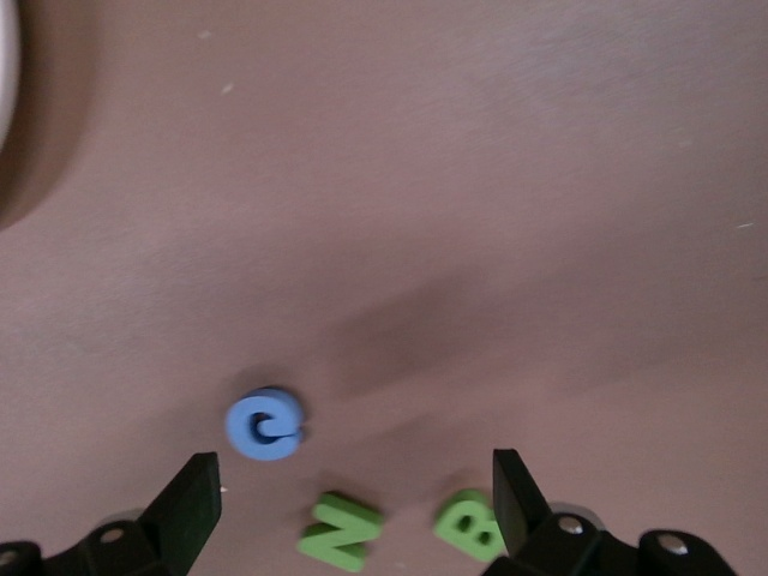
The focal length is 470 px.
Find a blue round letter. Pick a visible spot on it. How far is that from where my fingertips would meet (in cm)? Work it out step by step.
Where the fingertips would meet: at (356, 459), depth ≈ 16.4 cm
Blue round letter: at (265, 425), depth ≈ 20.0 cm
Ahead = object depth - fingertip depth = 20.0 - 16.4 = 3.6 cm
Right of the fingertips ≈ -4.1 cm
Down from the fingertips ≈ -0.1 cm
Straight-line distance = sqrt(ahead^2 + right^2 + down^2) = sqrt(3.6^2 + (-4.1)^2 + (-0.1)^2) = 5.5 cm
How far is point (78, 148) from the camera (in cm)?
18.3
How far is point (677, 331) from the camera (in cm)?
19.0
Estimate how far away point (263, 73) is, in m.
0.174
